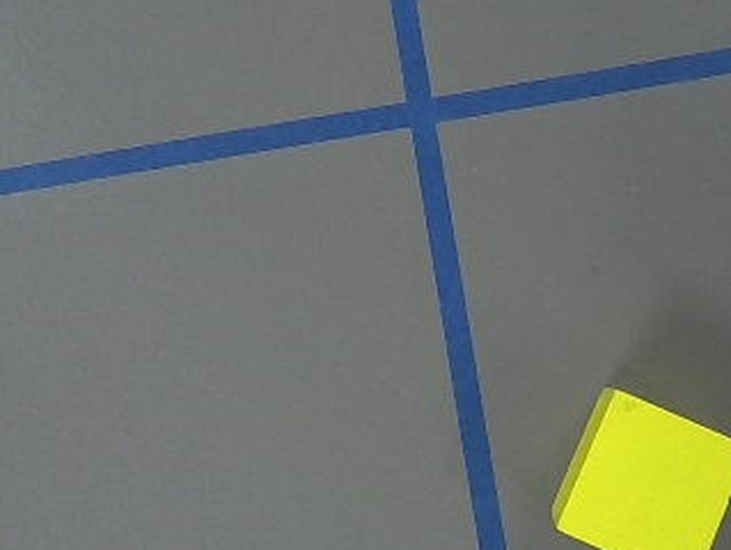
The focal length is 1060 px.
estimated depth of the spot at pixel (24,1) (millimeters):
441
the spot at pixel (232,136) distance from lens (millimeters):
426
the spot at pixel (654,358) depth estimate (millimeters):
398
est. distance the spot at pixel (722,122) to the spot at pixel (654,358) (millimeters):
96
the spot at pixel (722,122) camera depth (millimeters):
401
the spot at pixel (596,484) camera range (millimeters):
355
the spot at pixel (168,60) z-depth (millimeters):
431
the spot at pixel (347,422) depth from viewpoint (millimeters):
412
